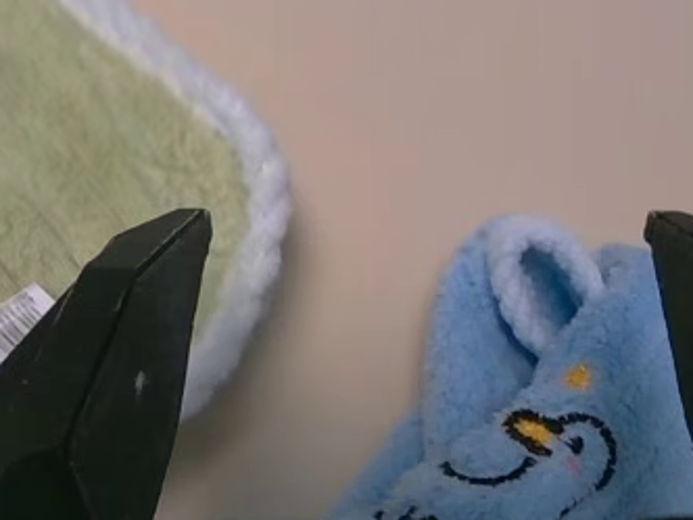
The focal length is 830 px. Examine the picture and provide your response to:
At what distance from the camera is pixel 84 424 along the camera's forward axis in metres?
0.080

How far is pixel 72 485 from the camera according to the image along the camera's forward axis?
0.079m

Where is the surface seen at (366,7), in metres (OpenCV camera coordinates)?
(0.006, -0.075, 0.236)

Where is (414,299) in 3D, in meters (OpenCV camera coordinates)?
(0.017, 0.010, 0.214)

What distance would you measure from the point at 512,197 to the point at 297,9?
0.081 metres

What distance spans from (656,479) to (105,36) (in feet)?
0.513

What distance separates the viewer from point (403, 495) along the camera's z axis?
15.7 cm

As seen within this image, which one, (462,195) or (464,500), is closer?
(464,500)

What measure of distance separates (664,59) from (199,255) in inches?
8.57

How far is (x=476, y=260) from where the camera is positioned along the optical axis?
0.194 metres

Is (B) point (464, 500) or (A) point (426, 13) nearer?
(B) point (464, 500)

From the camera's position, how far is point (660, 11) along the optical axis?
0.938 feet

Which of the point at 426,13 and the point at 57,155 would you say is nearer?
the point at 57,155

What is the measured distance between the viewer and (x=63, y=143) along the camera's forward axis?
0.616 ft

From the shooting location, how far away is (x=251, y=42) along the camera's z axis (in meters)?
0.218

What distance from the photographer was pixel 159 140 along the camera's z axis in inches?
7.52

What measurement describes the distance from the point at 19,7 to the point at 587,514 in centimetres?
17.0

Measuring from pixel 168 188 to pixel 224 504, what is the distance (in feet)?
0.232

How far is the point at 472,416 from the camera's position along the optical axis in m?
0.179

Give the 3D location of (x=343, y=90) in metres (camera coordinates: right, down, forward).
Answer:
(-0.001, -0.047, 0.224)

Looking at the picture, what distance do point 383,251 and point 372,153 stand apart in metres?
0.028
